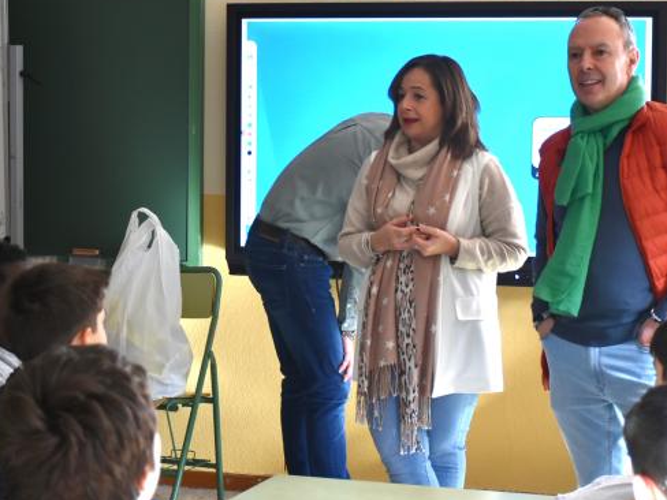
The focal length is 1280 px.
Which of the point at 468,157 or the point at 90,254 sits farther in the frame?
the point at 90,254

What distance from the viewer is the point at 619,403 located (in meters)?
2.79

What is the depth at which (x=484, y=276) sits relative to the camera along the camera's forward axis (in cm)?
312

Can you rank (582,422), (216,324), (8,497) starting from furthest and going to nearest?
(216,324), (582,422), (8,497)

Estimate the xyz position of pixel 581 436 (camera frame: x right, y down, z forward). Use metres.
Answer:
(0.54, 0.41, 2.85)

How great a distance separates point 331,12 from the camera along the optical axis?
441 centimetres

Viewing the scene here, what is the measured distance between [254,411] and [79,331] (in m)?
2.46

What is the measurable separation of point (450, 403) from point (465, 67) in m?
1.65

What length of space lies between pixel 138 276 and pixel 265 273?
43 centimetres

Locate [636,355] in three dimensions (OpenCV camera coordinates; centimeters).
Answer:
(65, 23, 279)

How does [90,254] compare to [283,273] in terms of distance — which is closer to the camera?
[283,273]

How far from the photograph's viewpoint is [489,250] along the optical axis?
306cm

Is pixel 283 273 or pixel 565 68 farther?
pixel 565 68

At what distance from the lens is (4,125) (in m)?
4.46

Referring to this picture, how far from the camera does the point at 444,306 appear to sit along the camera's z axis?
309 cm

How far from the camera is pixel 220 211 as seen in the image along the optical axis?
4601 millimetres

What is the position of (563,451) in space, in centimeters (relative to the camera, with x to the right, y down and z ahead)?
(80, 70, 452)

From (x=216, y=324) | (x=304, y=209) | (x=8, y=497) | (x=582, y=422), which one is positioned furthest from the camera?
(x=216, y=324)

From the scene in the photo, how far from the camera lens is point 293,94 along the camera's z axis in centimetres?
449

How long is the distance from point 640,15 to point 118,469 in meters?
3.39

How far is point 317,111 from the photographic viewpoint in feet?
14.7

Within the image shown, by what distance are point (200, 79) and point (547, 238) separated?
1.91m

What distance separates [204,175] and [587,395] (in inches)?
83.7
